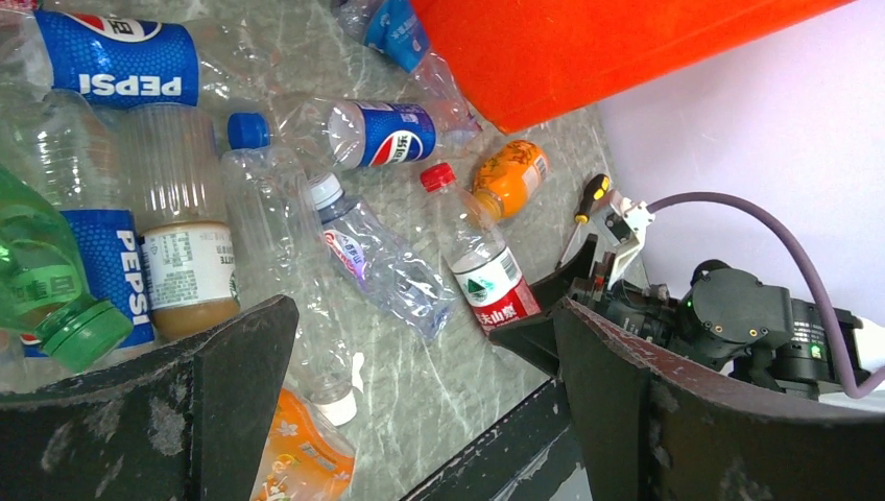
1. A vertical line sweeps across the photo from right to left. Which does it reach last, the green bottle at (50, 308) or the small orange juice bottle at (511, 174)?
the green bottle
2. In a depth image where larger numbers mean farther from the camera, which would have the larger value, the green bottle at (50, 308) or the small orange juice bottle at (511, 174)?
the small orange juice bottle
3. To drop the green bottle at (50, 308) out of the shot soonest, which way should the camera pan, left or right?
right
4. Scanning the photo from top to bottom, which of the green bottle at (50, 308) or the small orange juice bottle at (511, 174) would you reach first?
the small orange juice bottle
